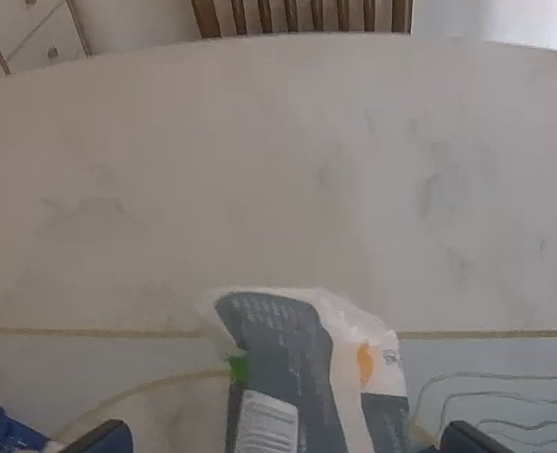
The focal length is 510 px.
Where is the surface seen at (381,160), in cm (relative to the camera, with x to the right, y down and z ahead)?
(6.3, -4.2, 31.9)

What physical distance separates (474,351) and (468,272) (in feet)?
0.153

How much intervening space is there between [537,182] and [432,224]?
0.081m

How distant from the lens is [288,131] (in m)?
0.349

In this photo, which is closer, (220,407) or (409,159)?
(220,407)

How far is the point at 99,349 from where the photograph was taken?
24.9 centimetres

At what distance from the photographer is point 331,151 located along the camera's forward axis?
0.330 m

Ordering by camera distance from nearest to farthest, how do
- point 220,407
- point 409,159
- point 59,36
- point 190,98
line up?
point 220,407 → point 409,159 → point 190,98 → point 59,36

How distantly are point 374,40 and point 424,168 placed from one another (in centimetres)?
17.2

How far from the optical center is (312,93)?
0.377 metres

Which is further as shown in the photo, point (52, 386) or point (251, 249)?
point (251, 249)

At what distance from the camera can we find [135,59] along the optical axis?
45.6cm

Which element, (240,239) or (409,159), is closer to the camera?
(240,239)

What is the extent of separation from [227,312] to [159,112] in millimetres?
253

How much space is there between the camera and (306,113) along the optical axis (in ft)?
1.185

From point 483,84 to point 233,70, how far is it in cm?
19.8

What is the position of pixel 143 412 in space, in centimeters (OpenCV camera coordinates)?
(-6.3, 8.4, 22.3)

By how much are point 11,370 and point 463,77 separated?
0.369 m

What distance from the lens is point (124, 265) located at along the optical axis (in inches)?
11.25

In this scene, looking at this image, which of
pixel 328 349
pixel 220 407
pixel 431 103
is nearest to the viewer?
pixel 328 349

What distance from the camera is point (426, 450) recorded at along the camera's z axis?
19.5cm

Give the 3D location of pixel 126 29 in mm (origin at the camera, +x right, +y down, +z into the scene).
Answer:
(-349, -465, 1116)

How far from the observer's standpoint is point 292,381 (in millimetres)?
155
